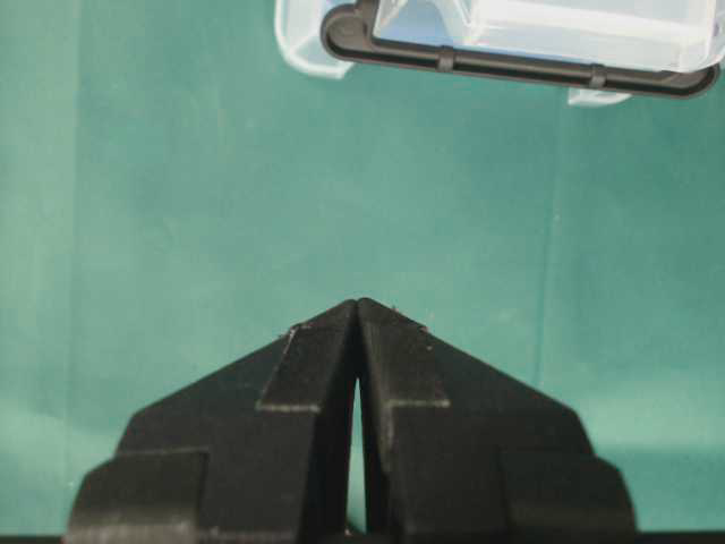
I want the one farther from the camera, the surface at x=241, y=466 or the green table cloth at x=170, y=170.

The green table cloth at x=170, y=170.

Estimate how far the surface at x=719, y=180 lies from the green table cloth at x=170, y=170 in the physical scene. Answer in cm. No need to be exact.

29 centimeters.

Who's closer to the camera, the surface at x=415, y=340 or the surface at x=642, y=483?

The surface at x=415, y=340.

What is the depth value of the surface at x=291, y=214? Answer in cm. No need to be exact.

36 centimeters.

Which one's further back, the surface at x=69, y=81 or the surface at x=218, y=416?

The surface at x=69, y=81.

